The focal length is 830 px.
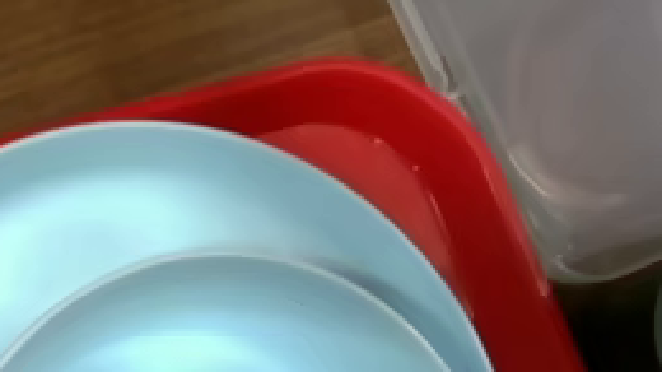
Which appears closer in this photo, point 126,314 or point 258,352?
point 126,314

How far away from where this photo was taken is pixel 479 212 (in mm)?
250

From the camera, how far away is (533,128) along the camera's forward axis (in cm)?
25.6

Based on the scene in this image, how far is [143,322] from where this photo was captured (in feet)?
0.652

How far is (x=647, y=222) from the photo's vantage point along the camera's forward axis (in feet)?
0.782

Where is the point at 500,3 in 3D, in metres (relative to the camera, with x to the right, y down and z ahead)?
(0.044, -0.049, 0.247)

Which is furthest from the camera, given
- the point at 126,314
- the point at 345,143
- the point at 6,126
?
the point at 345,143

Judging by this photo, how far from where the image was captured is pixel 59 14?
0.749 ft

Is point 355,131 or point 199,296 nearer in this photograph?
point 199,296

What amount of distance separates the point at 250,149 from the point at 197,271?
4.4 cm

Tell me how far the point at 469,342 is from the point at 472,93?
0.079m

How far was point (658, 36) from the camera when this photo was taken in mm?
203

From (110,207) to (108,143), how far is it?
0.054 feet

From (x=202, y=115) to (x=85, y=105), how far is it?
0.033 meters

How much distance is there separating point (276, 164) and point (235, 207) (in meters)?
0.015

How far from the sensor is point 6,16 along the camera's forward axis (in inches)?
8.72

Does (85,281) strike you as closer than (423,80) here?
Yes

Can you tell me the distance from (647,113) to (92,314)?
13.9 cm

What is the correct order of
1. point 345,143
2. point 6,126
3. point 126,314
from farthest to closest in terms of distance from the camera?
point 345,143
point 6,126
point 126,314

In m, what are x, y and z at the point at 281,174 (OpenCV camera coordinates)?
(-0.013, -0.003, 0.215)

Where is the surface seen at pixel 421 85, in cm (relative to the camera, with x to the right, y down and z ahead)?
(2.4, -2.8, 24.9)

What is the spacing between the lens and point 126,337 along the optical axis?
200 mm

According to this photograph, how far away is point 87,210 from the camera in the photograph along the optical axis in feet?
0.654
